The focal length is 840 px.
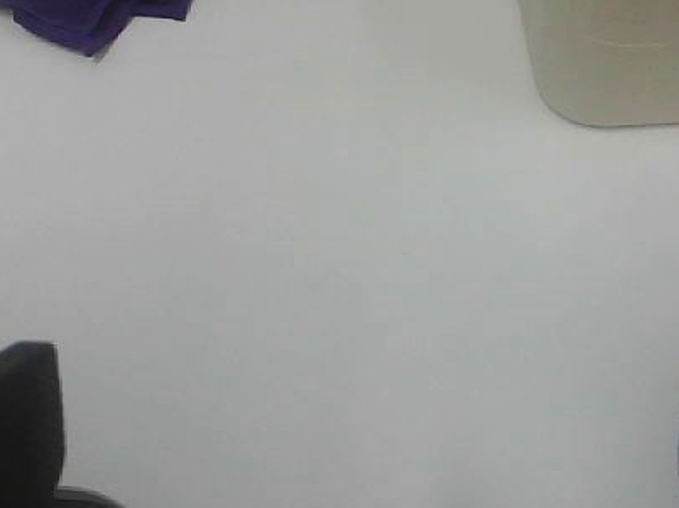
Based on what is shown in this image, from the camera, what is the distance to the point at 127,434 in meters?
0.345

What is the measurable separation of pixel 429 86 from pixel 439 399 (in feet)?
0.543

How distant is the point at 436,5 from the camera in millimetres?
455

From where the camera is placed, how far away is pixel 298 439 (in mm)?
339

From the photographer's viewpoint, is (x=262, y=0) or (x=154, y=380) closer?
(x=154, y=380)

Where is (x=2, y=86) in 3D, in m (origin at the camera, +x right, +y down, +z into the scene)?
(-0.173, -0.086, 0.440)

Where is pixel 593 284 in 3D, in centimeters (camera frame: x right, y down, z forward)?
(11.0, 1.3, 36.5)

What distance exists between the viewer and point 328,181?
40.0cm

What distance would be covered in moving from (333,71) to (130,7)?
120 mm

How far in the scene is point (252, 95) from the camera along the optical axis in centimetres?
42.9

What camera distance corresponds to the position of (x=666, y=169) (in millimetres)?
392

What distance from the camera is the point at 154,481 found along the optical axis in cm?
33.5

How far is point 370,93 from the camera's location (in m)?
0.426

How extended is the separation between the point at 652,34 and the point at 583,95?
50mm

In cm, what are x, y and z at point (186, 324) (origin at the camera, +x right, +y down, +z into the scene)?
(-6.5, 3.0, 36.7)

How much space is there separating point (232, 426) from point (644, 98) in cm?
23.1

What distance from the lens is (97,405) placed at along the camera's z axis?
352 mm

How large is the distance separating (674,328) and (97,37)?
318 millimetres

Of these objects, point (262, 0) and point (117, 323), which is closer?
point (117, 323)

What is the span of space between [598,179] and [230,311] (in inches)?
7.09
